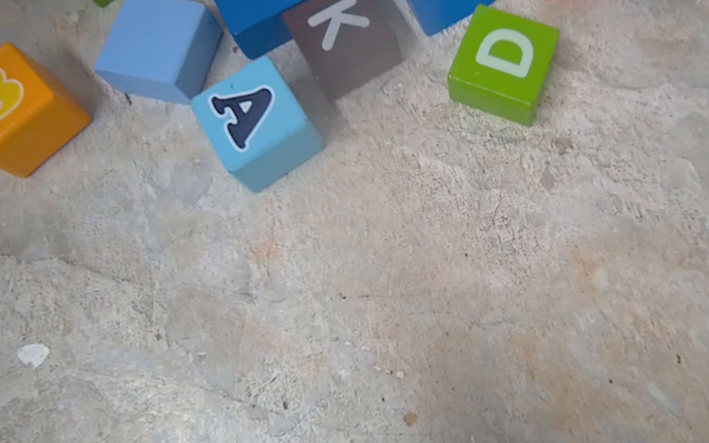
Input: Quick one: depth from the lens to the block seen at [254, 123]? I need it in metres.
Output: Estimated at 0.191 m.
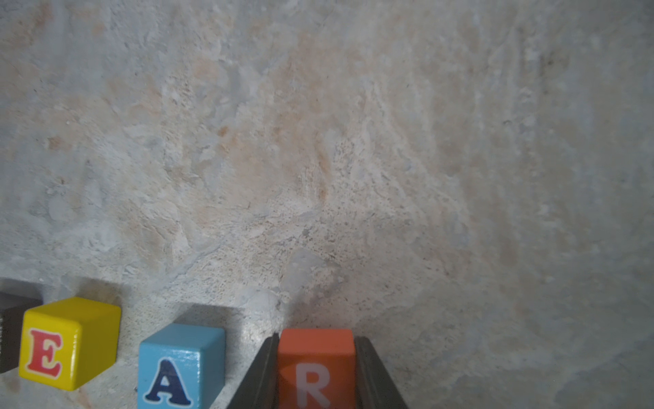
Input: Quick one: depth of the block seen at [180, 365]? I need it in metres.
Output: Estimated at 0.095 m.
